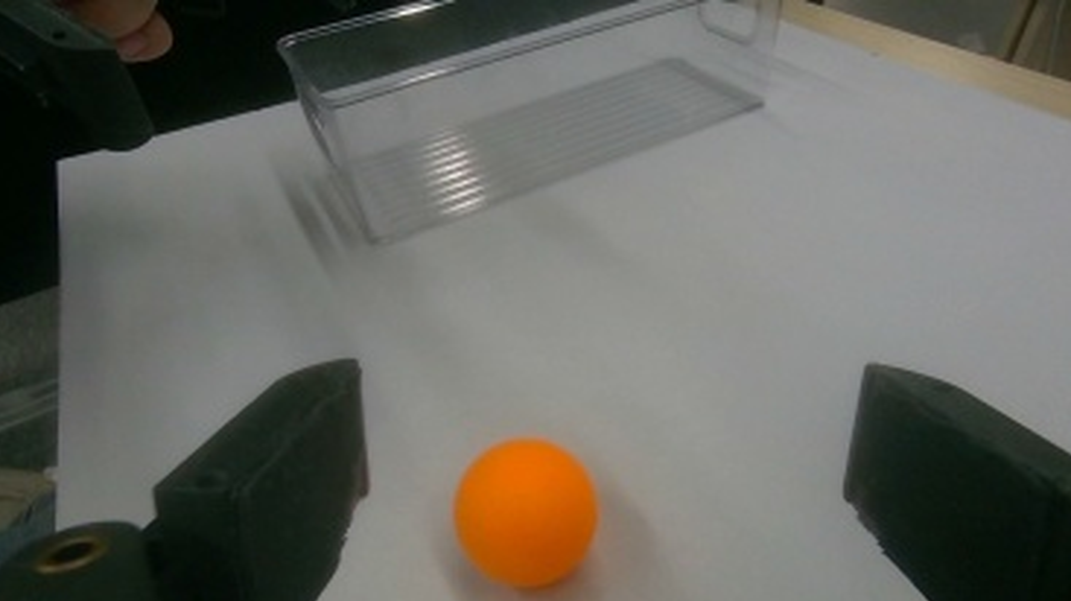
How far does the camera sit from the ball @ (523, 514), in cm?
about 16.1 centimeters

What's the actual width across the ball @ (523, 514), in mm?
about 38 millimeters

